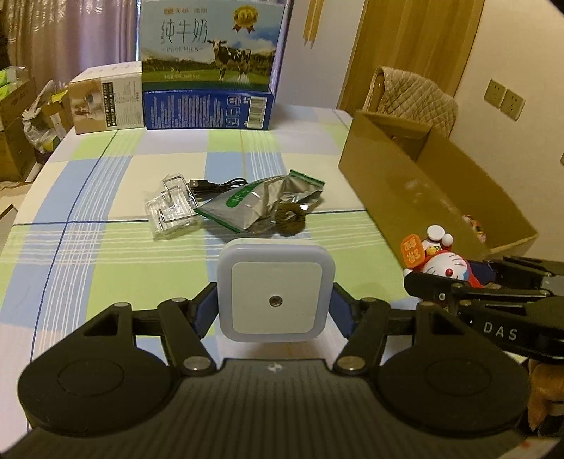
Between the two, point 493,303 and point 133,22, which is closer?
point 493,303

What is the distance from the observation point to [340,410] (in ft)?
0.145

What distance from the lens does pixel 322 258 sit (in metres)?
0.132

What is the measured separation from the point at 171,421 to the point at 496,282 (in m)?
0.231

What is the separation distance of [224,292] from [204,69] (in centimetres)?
48.6

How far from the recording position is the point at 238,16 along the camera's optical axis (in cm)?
38.3

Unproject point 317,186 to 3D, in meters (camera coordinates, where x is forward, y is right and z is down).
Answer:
(0.403, 0.066, -0.059)

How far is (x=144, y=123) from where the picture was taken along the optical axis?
0.510m

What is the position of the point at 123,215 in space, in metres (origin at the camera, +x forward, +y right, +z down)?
(0.339, -0.220, -0.013)

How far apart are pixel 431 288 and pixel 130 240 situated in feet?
1.110

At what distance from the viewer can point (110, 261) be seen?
11.12 inches

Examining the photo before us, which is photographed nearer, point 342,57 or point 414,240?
point 414,240

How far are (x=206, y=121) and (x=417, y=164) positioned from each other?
0.493 metres

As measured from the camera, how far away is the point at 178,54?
0.413 meters

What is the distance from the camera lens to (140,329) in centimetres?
8.4

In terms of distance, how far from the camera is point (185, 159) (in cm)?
45.4

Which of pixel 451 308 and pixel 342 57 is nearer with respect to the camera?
pixel 451 308

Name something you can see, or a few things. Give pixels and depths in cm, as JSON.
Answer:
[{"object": "Doraemon toy", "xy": [442, 259], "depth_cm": 16.7}, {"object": "checked tablecloth", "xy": [105, 268], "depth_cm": 27.4}, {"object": "cardboard box", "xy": [422, 190], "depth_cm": 29.6}, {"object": "white night light", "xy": [275, 288], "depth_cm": 13.3}, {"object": "milk carton", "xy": [211, 42], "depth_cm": 41.1}]
